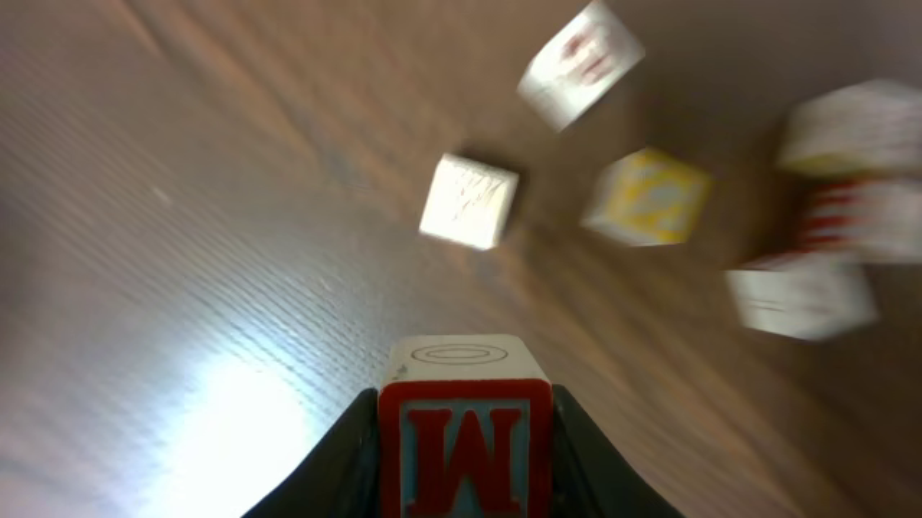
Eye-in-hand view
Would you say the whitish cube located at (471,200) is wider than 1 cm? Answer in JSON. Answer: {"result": true}
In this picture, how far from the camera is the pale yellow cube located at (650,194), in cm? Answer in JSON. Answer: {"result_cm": 17.8}
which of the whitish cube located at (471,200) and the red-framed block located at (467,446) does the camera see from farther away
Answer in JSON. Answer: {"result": "whitish cube"}
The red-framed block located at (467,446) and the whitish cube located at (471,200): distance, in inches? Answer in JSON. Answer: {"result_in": 4.3}
